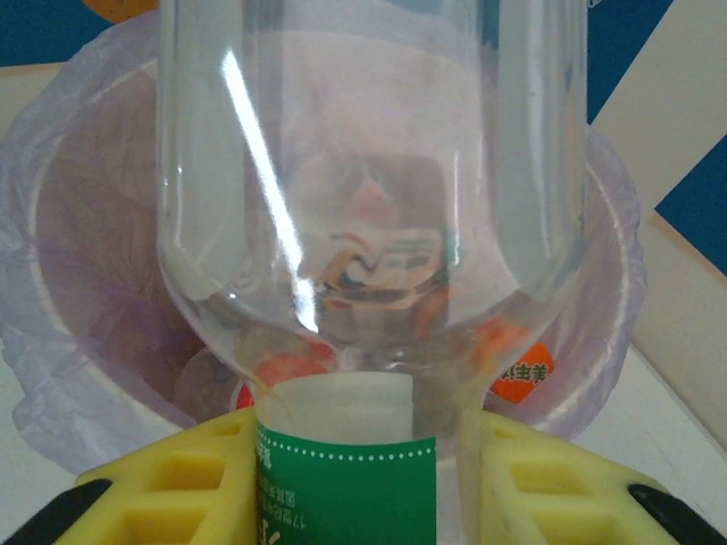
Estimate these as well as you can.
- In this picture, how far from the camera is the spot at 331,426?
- About 6.1 centimeters from the camera.
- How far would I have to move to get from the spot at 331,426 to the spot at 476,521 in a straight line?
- They're about 2.4 centimeters apart.
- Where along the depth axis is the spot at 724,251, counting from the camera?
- Close to 44.7 centimeters.
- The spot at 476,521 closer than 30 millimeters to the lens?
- No.
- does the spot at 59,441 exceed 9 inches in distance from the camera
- No.
